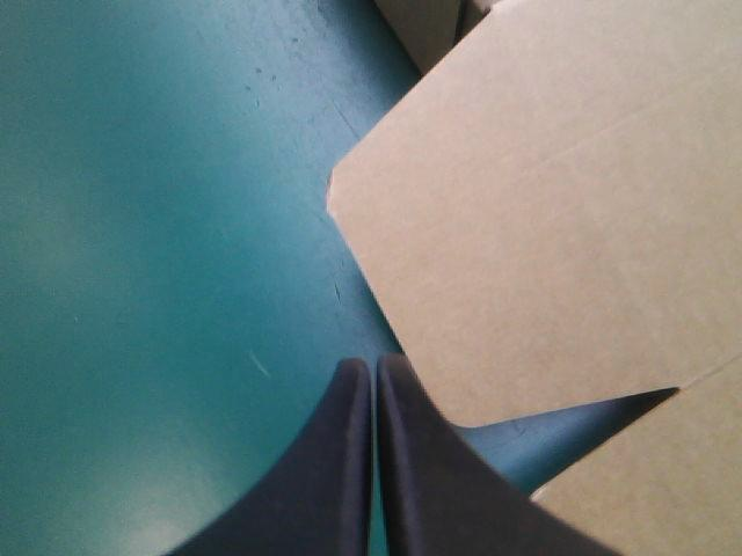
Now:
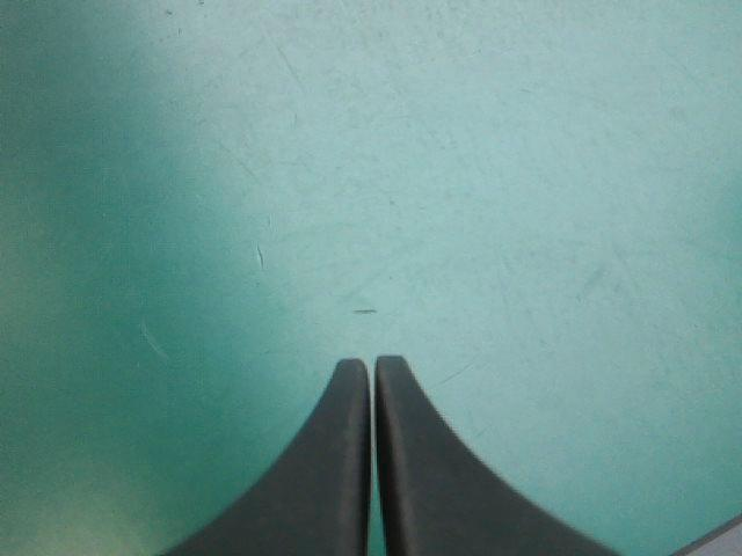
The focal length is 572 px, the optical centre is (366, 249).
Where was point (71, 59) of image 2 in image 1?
[176, 136]
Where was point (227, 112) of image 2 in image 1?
[302, 172]
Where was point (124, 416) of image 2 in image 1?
[243, 421]
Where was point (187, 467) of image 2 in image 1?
hidden
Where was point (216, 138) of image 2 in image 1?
[295, 195]
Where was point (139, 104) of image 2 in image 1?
[233, 170]
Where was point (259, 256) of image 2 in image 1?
[335, 292]
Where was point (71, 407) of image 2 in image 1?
[203, 415]
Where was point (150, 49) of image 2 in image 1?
[236, 121]
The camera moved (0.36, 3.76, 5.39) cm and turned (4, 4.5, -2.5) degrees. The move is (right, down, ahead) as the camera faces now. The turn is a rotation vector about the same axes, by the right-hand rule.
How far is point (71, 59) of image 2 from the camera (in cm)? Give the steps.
Match in image 1: (176, 136)
Lens distortion: small
Without the rotation = (176, 136) rotated by (-4, -4.5, 2.5) degrees = (132, 165)
Disparity in y = 165 − 59 = 106 px
Pixels from centre = 165 − 249 = -84 px
Depth = (focal length × move down − pixels from centre × move ahead) ÷ disparity = (572 × 3.76 − (-84) × 5.39) ÷ 106 = (2150.72 − (-452.76)) ÷ 106 = 2603.48 ÷ 106 = 24.6 cm
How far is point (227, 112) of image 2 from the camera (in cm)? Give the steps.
Match in image 1: (302, 172)
Lens distortion: small
Without the rotation = (302, 172) rotated by (-4, -4.5, 2.5) degrees = (259, 208)
Disparity in y = 208 − 112 = 96 px
Pixels from centre = 208 − 249 = -41 px
Depth = (focal length × move down − pixels from centre × move ahead) ÷ disparity = (572 × 3.76 − (-41) × 5.39) ÷ 96 = (2150.72 − (-220.99)) ÷ 96 = 2371.71 ÷ 96 = 24.7 cm
